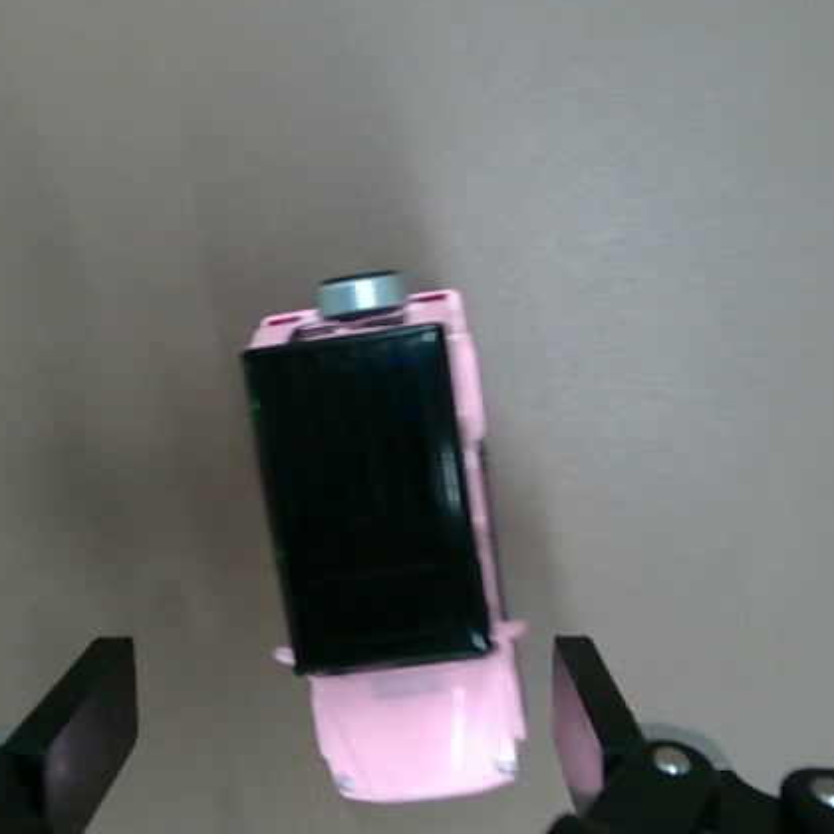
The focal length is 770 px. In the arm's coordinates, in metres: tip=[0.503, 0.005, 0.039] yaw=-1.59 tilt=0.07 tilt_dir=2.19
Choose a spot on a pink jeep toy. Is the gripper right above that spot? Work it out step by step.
Pink jeep toy: pixel (392, 566)
Going straight down, the gripper lands at: (345, 656)
Offset right in the image ≈ 0.011 m
Offset up in the image ≈ 0.020 m
Image right, in the arm's axes = (cos(yaw), sin(yaw)) = (cos(-1.59), sin(-1.59)) = (-0.019, -1.000)
Image up, in the arm's axes = (-sin(yaw), cos(yaw)) = (1.000, -0.019)
Move = offset right · image right + offset up · image up = 0.011 · (-0.019, -1.000) + 0.020 · (1.000, -0.019) = (0.020, -0.011) m
Goal = tip + move = (0.503, 0.005) + (0.020, -0.011) = (0.523, -0.006) m
Distance to move = √(0.020² + (-0.011)²) = 0.023 m
Lined up (within 0.02 m)? 0.023 ≥ 0.02, so no
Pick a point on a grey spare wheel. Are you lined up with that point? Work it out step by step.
Grey spare wheel: pixel (360, 292)
Going straight down, the gripper lands at: (345, 656)
Offset right in the image ≈ 0.005 m
Offset up in the image ≈ 0.077 m
Image right, in the arm's axes = (cos(yaw), sin(yaw)) = (cos(-1.59), sin(-1.59)) = (-0.019, -1.000)
Image up, in the arm's axes = (-sin(yaw), cos(yaw)) = (1.000, -0.019)
Move = offset right · image right + offset up · image up = 0.005 · (-0.019, -1.000) + 0.077 · (1.000, -0.019) = (0.077, -0.006) m
Goal = tip + move = (0.503, 0.005) + (0.077, -0.006) = (0.580, -0.001) m
Distance to move = √(0.077² + (-0.006)²) = 0.077 m
Lined up (within 0.02 m)? 0.077 ≥ 0.02, so no
